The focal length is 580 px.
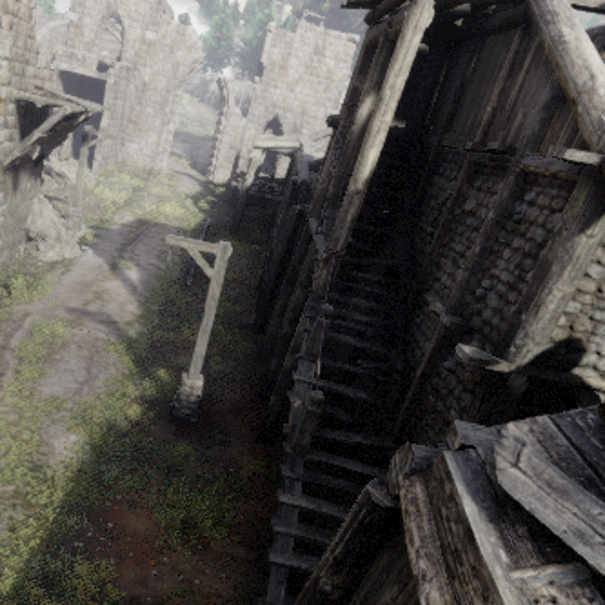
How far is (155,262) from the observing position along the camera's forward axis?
82.8 ft

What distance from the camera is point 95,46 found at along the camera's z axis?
39.2 m

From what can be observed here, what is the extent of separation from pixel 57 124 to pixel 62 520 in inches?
573

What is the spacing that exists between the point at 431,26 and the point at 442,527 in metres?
13.8

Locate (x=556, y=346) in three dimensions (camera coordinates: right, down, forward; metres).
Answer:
(3.52, 0.68, 9.05)

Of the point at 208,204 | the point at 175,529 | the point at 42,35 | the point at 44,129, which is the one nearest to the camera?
the point at 175,529

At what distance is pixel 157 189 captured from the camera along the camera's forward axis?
36.2m

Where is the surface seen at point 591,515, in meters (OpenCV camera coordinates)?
(1.93, 1.47, 4.26)

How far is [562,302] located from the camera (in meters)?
8.78

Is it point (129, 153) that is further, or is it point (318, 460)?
point (129, 153)

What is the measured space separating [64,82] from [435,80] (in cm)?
2753

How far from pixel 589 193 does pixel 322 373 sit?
38.3ft

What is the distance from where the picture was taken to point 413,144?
17.3 m

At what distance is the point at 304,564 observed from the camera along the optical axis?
10127 mm

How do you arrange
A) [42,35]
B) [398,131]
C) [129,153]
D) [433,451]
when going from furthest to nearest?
1. [42,35]
2. [129,153]
3. [398,131]
4. [433,451]

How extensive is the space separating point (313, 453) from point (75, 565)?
4928mm

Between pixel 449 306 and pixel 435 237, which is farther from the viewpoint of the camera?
pixel 435 237

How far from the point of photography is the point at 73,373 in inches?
595

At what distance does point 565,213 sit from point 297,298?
8.44 metres

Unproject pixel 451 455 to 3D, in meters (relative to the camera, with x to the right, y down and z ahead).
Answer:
(1.27, 1.36, 5.31)

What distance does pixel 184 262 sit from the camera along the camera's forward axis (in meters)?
26.8

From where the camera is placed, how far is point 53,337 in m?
16.7

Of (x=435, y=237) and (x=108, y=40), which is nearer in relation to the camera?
(x=435, y=237)
